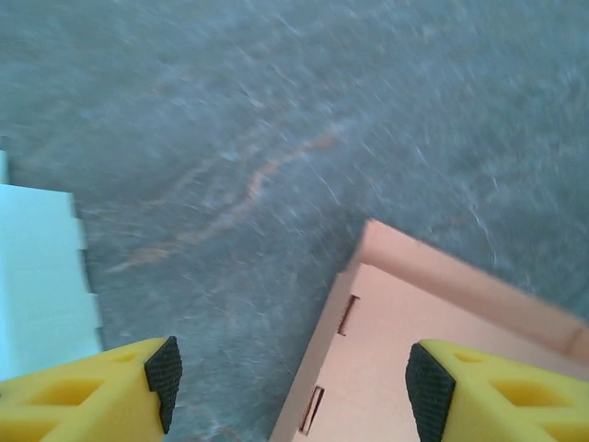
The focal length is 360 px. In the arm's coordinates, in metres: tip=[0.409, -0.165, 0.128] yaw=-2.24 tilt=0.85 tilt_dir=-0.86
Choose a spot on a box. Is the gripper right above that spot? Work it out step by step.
Box: at (386, 322)
Going straight down, the gripper lands at: (253, 361)
Offset right in the image ≈ 0.060 m
Offset up in the image ≈ 0.017 m
Image right, in the arm's axes = (cos(yaw), sin(yaw)) = (cos(-2.24), sin(-2.24)) = (-0.620, -0.784)
Image up, in the arm's axes = (-sin(yaw), cos(yaw)) = (0.784, -0.620)
Move = offset right * image right + offset up * image up = 0.060 * (-0.620, -0.784) + 0.017 * (0.784, -0.620) = (-0.024, -0.058) m
Target = tip + move = (0.409, -0.165) + (-0.024, -0.058) = (0.385, -0.223) m
Distance to move = sqrt((-0.024)^2 + (-0.058)^2) = 0.063 m
Lined up (within 0.02 m)? 0.063 >= 0.02, so no
